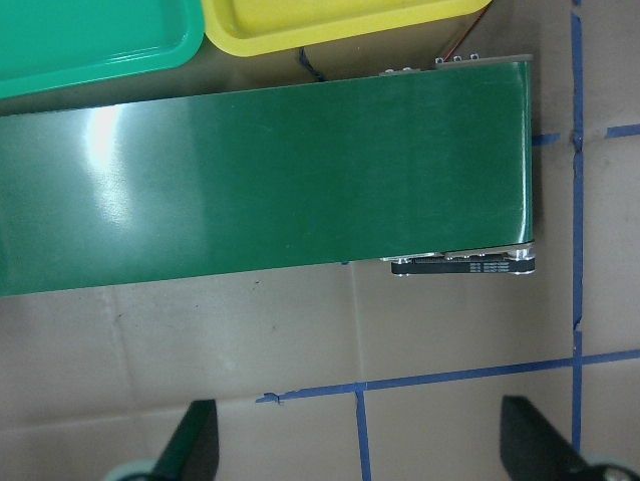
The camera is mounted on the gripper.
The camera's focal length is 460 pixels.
What's farther from the viewpoint: point [318, 139] or point [614, 69]?
A. point [318, 139]
B. point [614, 69]
-> B
i need the depth for point [29, 24]
A. 27 centimeters
B. 42 centimeters
-> B
Tell me if point [553, 164] is beyond 100 centimeters from the camera.
A. No
B. Yes
-> A
distance camera point [402, 29]
A. 42 centimeters
B. 9 centimeters
C. 20 centimeters
-> A
please estimate depth for point [217, 365]
A. 70 centimeters
B. 35 centimeters
C. 99 centimeters
D. 49 centimeters
-> D
What's the depth of point [307, 319] in this frame?
A. 48 centimeters
B. 32 centimeters
C. 22 centimeters
-> A
Calculate the distance from point [307, 319] to point [553, 164].
A. 29 centimeters
B. 60 centimeters
-> A
